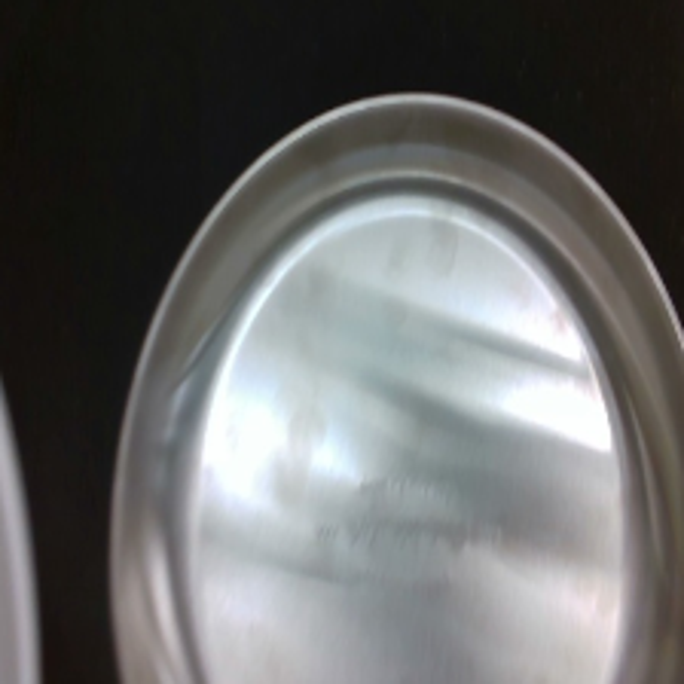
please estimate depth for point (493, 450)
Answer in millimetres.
approx. 222 millimetres
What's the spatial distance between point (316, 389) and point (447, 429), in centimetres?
approx. 4.0 centimetres
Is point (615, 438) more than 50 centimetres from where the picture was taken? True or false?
false
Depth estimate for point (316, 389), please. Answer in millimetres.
approx. 224 millimetres
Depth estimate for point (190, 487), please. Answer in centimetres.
approx. 22.3 centimetres
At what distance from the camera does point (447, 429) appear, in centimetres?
approx. 22.2 centimetres
